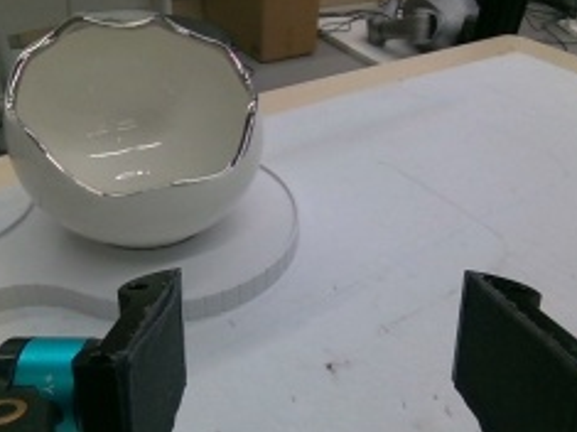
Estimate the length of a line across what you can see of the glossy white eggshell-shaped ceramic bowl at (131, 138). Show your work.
Real size ≈ 12.3 cm
Edges: (6, 128), (261, 128)
Apparent size = 261 - 6 = 255 px
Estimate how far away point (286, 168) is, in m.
0.400
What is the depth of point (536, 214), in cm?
37.2
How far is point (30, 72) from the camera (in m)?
0.274
